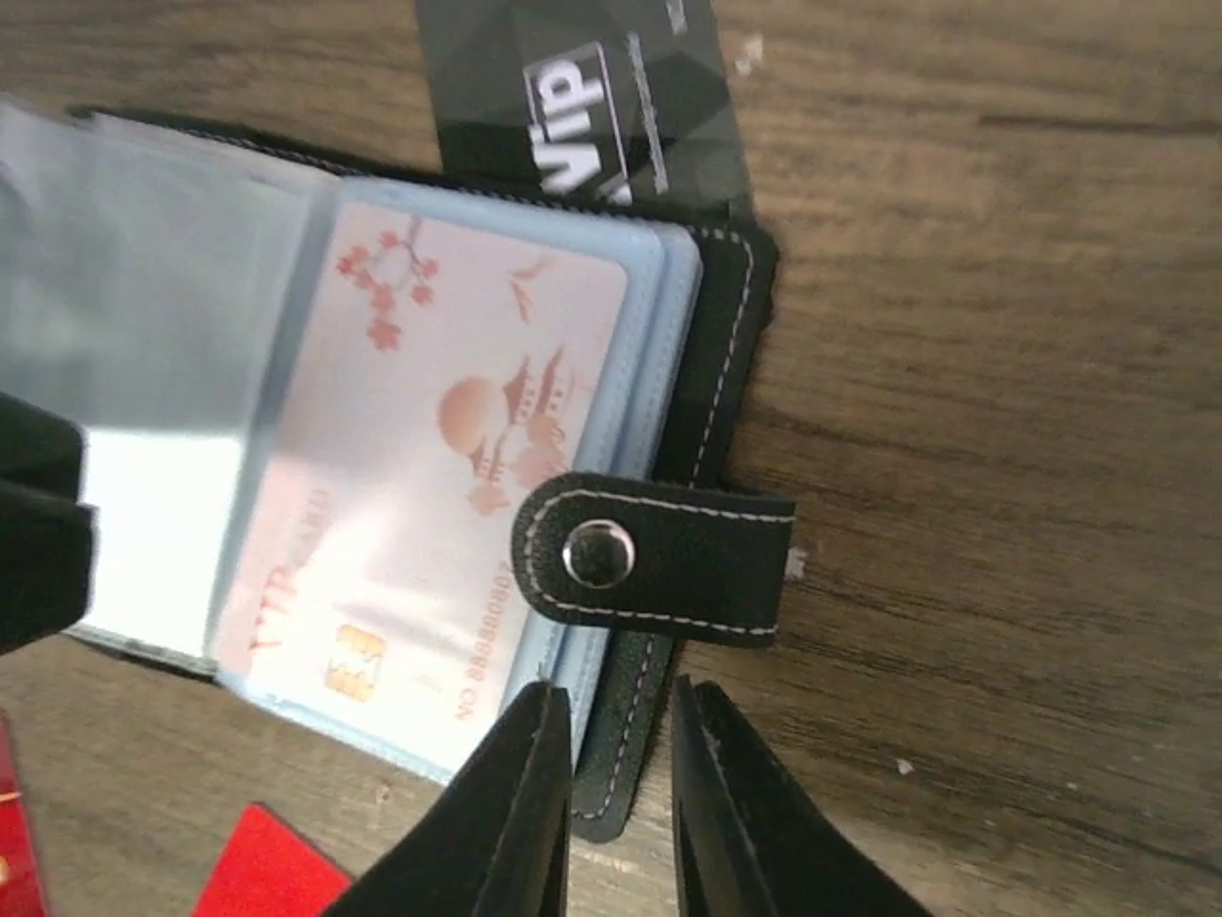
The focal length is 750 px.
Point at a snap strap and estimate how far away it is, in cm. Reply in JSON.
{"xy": [613, 553], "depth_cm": 10.2}
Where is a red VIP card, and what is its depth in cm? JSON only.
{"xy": [270, 874], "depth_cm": 14.3}
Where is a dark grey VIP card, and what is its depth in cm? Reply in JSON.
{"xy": [569, 96], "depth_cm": 13.4}
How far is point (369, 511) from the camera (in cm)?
12.6
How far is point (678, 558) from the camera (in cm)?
10.3
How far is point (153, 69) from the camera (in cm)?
16.0
